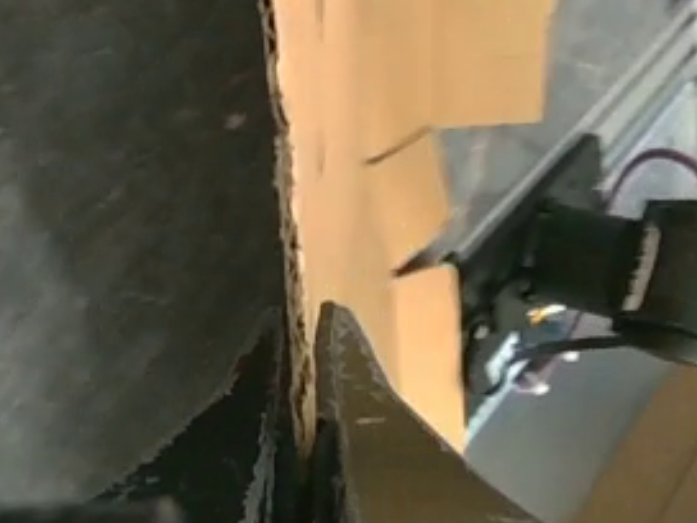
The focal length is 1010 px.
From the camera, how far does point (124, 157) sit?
36.4cm

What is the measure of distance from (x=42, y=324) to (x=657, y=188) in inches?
23.60

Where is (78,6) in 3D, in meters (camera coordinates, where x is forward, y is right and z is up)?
(0.332, -0.091, 0.086)

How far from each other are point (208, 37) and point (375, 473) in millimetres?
324

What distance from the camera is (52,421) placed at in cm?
36.4

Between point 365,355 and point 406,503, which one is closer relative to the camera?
point 406,503

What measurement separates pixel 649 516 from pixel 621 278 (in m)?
0.28

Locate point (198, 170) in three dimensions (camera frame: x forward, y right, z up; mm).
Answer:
(396, -60, 36)

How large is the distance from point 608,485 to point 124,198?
0.57 meters

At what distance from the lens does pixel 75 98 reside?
340 mm

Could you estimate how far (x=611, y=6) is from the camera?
26.86 inches

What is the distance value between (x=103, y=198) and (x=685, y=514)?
1.867 feet

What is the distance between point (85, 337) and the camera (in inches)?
14.50

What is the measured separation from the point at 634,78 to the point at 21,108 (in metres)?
0.53

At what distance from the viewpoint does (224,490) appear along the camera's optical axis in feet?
0.26

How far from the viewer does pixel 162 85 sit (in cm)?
37.0

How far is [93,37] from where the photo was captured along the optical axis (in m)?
0.34

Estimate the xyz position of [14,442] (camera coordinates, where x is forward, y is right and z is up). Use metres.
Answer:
(0.353, -0.117, -0.063)

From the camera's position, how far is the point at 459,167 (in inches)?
22.06
